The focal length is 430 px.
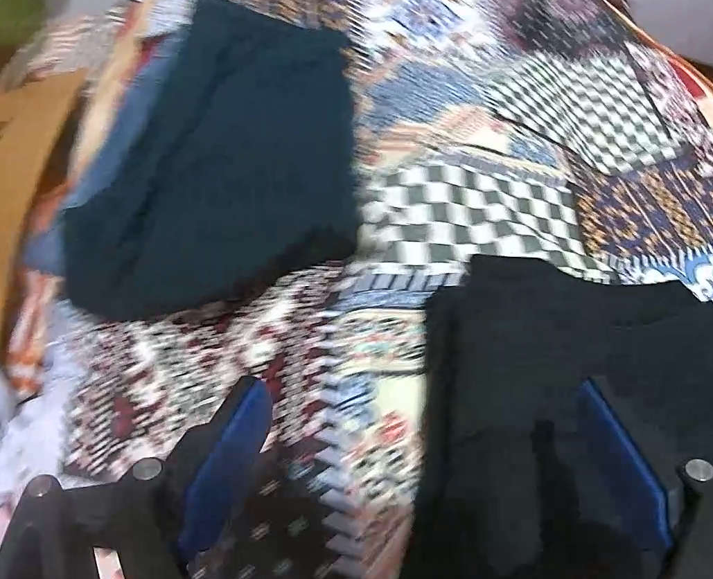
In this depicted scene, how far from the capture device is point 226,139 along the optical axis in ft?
1.13

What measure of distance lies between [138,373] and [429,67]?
0.38 m

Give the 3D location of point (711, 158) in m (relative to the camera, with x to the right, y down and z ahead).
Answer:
(0.400, -0.149, 0.342)

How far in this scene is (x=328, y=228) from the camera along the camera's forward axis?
273 mm

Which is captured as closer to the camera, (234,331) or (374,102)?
(234,331)

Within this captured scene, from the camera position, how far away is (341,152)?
0.34m

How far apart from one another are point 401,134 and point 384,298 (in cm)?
16.4

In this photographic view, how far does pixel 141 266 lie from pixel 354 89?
29.4cm

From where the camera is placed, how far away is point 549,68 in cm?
44.0

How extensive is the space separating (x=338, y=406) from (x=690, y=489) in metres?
0.16

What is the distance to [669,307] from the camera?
20.1 centimetres

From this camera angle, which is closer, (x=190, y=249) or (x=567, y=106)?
(x=190, y=249)

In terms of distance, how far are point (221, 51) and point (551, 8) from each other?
1.527 feet

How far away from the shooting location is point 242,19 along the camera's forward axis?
0.36 metres

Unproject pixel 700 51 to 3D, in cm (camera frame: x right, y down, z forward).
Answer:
(168.8, -121.2, 136.3)

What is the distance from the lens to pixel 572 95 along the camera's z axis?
43.3cm

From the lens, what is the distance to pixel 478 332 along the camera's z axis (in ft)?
0.62

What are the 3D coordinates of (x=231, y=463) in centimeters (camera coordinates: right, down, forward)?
(-3.0, 3.9, 8.8)

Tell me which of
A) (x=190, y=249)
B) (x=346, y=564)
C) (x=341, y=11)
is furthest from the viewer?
(x=341, y=11)

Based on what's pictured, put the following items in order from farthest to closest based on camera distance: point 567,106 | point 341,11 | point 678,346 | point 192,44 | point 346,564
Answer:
point 341,11 > point 567,106 > point 192,44 > point 678,346 > point 346,564

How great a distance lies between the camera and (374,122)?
1.216ft

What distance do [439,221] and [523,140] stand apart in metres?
0.12

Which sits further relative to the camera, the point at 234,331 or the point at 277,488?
the point at 234,331
